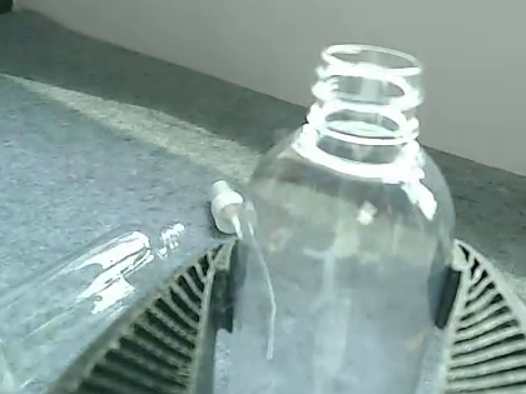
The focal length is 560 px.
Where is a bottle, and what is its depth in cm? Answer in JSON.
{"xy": [343, 252], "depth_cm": 11.0}
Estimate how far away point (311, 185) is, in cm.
11.1
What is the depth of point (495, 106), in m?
0.455
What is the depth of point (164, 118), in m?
0.491
